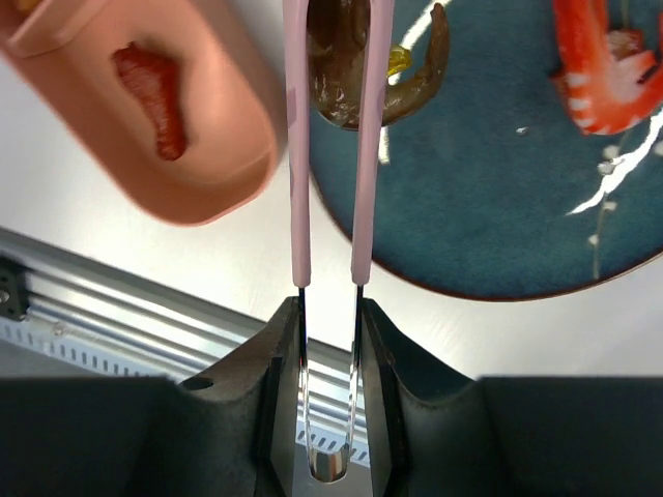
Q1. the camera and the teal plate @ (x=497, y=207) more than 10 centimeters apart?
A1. yes

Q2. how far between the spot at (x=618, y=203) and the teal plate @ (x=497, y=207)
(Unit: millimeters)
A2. 61 millimeters

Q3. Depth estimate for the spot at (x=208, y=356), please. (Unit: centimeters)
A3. 36.8 centimeters

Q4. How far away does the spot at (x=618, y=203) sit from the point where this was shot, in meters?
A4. 0.214 meters

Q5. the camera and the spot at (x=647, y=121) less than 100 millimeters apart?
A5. no

